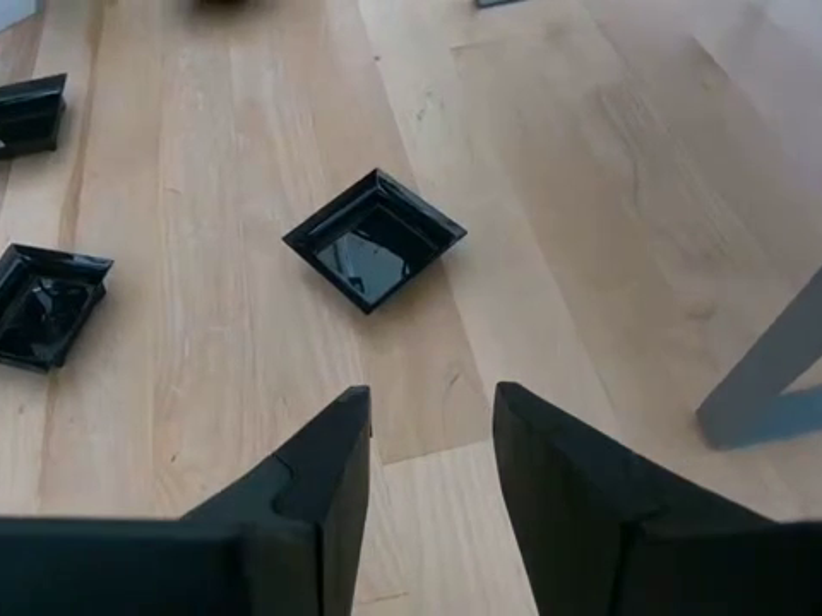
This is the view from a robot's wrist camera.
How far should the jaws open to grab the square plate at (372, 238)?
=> Looks like 6.2 cm.
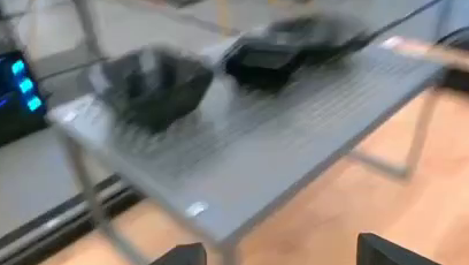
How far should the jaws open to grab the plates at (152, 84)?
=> Looks like 7.7 cm.
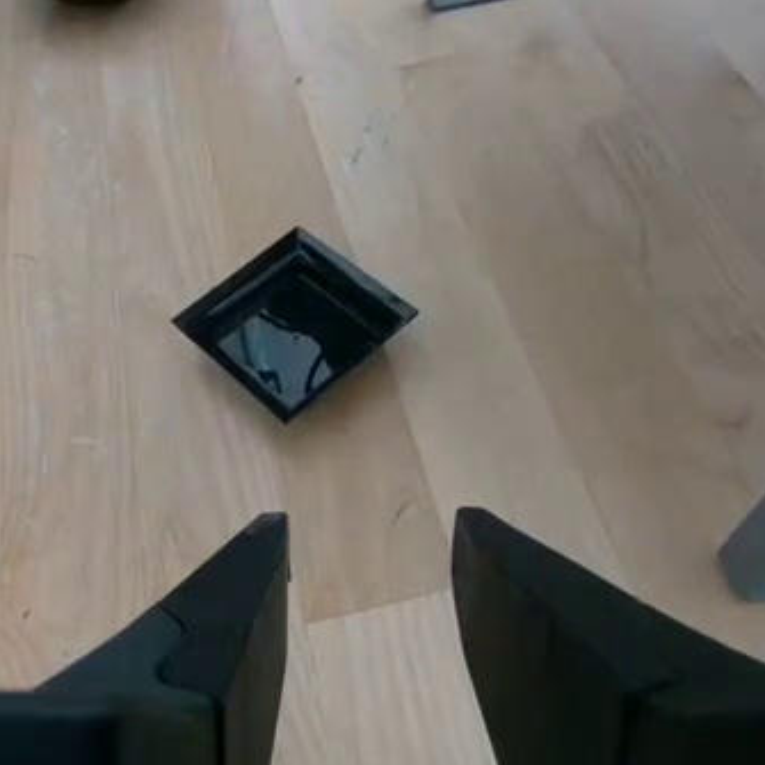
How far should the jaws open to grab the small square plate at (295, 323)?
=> Looks like 6.0 cm.
